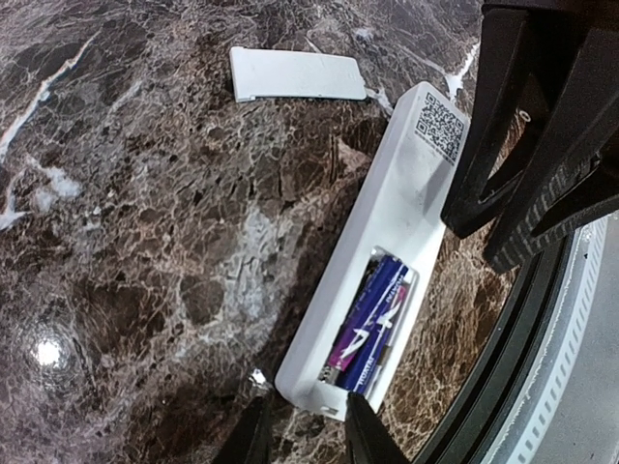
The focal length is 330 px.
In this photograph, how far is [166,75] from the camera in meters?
0.115

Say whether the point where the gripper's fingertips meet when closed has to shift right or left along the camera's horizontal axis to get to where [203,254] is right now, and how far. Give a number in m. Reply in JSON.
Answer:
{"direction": "left", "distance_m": 0.036}

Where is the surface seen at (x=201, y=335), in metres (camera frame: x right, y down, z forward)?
(-0.034, 0.035, 0.107)

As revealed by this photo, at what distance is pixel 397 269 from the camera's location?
109mm

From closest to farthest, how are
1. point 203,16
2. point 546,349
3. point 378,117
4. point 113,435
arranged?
point 113,435
point 203,16
point 378,117
point 546,349

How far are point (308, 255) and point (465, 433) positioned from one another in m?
0.137

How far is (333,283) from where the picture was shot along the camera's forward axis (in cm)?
11.2

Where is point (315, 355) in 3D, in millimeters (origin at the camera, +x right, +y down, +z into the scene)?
(5, 39, 100)

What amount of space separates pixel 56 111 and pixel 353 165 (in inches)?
4.90

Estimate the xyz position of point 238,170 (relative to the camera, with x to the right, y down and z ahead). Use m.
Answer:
(-0.023, -0.023, 0.121)

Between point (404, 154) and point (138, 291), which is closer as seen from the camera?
point (138, 291)

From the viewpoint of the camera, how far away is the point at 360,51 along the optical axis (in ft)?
0.502

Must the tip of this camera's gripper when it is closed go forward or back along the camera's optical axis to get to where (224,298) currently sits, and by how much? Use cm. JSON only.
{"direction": "forward", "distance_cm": 2.0}

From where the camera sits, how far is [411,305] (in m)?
0.116

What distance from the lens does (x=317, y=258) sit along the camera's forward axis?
128 millimetres

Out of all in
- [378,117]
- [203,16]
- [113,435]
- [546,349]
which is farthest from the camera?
[546,349]

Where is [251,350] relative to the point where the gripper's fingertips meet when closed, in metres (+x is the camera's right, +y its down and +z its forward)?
(-0.020, -0.012, 0.021)

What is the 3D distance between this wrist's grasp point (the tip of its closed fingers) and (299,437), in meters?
0.034

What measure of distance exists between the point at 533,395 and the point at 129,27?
312 millimetres

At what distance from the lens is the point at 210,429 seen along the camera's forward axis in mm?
103

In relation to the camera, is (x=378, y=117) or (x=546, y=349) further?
(x=546, y=349)

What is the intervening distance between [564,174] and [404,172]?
63 millimetres

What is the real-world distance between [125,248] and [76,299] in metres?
0.025

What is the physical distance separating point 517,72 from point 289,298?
0.110 m

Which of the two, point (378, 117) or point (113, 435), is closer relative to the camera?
point (113, 435)

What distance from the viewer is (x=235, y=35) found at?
12.8 cm

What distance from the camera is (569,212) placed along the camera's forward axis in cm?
8.3
